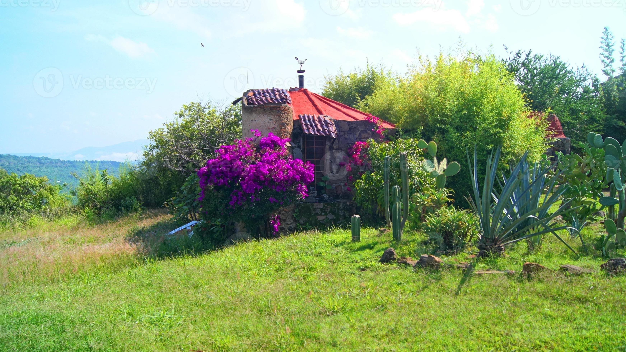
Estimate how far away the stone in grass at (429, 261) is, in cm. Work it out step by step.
Edge pixels: (418, 260), (443, 262)
True size ≈ 32.8 cm
Size in the image = √((443 - 418)² + (262 - 260)²) = 25 px
Focal length ≈ 410 px
Distance = focal length × true size / size in the image = 410 × 32.8 / 25 = 537.9 cm
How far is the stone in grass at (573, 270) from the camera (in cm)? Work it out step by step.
Edge pixels: (560, 267), (591, 272)
True size ≈ 37.0 cm
Size in the image = √((591 - 560)² + (272 - 267)²) = 31 px
Distance = focal length × true size / size in the image = 410 × 37.0 / 31 = 489.4 cm
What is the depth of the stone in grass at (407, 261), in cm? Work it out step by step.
Edge pixels: (397, 259), (416, 263)
True size ≈ 27.5 cm
Size in the image = √((416 - 397)² + (263 - 259)²) = 19 px
Distance = focal length × true size / size in the image = 410 × 27.5 / 19 = 593.4 cm
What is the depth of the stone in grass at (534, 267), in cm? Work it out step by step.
Edge pixels: (522, 271), (546, 267)
True size ≈ 29.4 cm
Size in the image = √((546 - 522)² + (271 - 267)²) = 24 px
Distance = focal length × true size / size in the image = 410 × 29.4 / 24 = 502.2 cm
